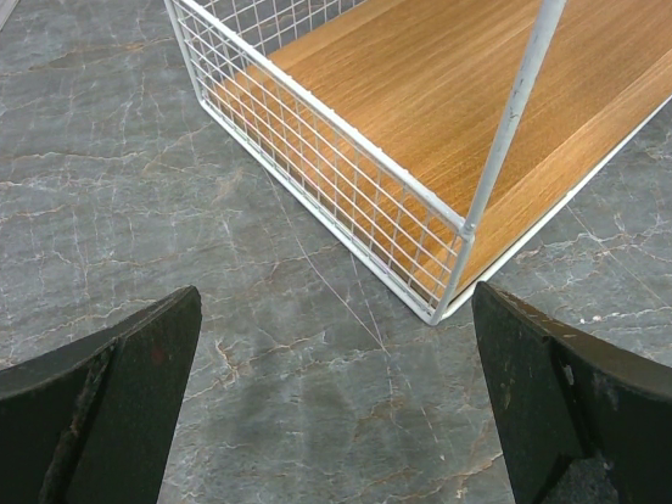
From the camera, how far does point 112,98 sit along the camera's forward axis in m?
0.303

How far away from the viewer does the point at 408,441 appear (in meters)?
0.199

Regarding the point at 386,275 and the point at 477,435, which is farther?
the point at 386,275

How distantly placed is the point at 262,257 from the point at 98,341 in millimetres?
139

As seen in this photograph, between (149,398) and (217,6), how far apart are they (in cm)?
31.6

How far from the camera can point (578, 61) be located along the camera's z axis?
29.0 centimetres

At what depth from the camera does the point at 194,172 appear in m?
0.272

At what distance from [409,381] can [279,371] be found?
58 millimetres

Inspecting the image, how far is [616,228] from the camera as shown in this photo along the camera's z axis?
0.246m

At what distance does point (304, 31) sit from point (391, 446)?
268 mm

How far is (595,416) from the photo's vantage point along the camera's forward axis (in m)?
0.070

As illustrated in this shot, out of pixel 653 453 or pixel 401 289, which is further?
pixel 401 289

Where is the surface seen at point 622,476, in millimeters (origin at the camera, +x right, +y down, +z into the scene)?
(38, 30, 63)

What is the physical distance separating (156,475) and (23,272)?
17.2 centimetres

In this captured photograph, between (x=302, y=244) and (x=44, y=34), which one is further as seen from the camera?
(x=44, y=34)

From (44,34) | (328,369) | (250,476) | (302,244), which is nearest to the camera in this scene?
(250,476)

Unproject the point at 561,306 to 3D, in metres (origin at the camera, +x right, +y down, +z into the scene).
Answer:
(0.108, 0.026, 0.226)

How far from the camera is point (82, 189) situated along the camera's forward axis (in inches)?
10.56

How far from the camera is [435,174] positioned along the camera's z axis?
0.250 meters

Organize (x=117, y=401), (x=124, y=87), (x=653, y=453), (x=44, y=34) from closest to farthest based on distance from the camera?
(x=653, y=453) → (x=117, y=401) → (x=124, y=87) → (x=44, y=34)

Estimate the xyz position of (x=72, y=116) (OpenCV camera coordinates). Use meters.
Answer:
(-0.165, -0.085, 0.296)

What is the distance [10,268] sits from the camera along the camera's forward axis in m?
0.244

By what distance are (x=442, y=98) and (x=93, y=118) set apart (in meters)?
0.215
